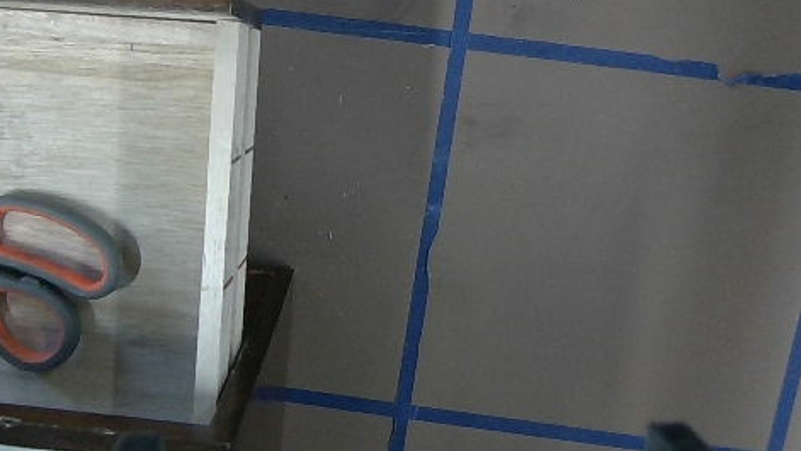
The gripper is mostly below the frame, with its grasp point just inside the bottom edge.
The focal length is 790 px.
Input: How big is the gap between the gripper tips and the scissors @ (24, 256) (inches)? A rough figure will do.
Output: ~10 inches.
